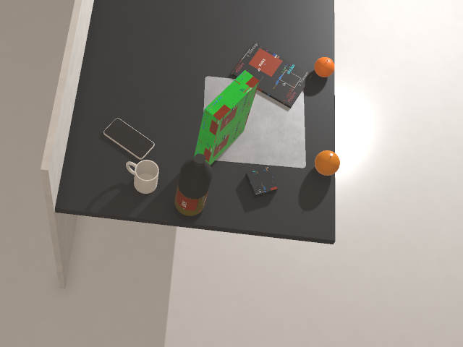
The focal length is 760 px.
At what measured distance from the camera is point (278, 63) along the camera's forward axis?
2540 mm

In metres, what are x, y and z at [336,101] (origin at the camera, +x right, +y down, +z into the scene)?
(0.468, -0.320, 3.366)

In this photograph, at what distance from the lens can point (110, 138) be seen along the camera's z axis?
2.32m

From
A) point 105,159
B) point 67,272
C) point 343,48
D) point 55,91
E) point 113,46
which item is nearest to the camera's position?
point 105,159

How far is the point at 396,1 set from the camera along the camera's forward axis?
12.121 ft

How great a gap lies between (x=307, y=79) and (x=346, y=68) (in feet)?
3.23

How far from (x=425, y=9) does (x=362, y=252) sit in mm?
1367

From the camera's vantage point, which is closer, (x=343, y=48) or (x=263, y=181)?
(x=263, y=181)

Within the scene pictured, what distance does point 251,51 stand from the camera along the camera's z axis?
254.6 cm

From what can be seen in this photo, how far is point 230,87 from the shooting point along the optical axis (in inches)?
83.96

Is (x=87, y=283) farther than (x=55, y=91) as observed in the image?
No

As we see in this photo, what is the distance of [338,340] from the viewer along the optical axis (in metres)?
2.86

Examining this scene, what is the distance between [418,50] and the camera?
3.57m

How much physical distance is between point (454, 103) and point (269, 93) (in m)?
1.33

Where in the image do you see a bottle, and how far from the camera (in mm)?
[192,188], 2043 mm

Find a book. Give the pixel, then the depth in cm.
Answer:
[273,74], 251.5 cm

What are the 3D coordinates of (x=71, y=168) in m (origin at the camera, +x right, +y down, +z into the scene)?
(-0.479, -0.014, 2.259)

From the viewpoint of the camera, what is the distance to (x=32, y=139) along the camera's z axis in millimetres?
3058

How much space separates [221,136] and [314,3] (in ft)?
2.52
